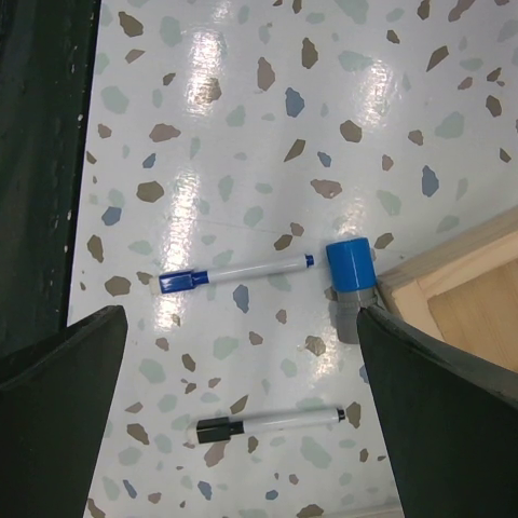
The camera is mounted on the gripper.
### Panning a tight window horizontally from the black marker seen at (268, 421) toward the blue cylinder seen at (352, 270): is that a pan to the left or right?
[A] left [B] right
B

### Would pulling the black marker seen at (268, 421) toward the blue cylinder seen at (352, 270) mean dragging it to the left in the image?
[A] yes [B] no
B

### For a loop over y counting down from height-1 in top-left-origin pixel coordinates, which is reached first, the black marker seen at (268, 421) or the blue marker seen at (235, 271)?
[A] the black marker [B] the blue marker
A

